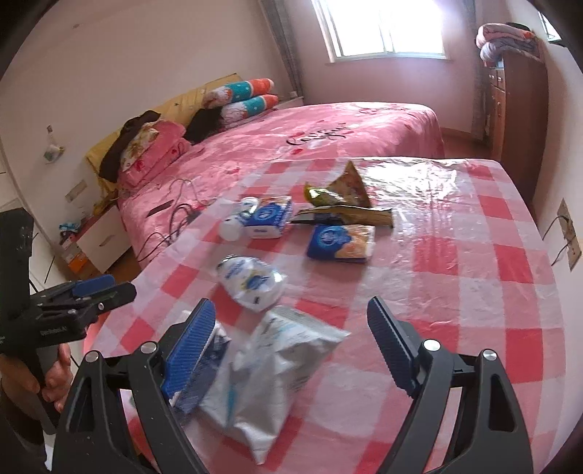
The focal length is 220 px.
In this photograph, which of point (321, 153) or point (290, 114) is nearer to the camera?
point (321, 153)

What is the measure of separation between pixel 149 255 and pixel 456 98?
2.666 m

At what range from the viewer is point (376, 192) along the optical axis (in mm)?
334

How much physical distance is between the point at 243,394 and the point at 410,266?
0.665 ft

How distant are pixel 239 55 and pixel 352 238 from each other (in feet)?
9.850

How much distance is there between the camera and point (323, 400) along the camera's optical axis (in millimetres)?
147

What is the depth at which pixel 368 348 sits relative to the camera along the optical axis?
0.563 feet

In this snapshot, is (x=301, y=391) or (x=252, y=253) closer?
(x=301, y=391)

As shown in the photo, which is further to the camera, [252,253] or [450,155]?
[450,155]

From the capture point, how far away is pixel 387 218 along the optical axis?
268 mm

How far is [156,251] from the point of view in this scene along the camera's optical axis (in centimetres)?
57.3

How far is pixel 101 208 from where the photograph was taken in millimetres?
1363

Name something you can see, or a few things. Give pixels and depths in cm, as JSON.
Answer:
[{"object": "bench", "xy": [473, 292], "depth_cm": 16.8}]

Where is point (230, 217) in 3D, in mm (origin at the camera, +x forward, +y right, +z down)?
(335, -97, -36)

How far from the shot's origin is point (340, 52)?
1962mm

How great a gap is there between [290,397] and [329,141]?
84.9 centimetres

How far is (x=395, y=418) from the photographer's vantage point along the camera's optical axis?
0.118 m

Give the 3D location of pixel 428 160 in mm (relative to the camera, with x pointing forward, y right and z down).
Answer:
(369, 268, -162)
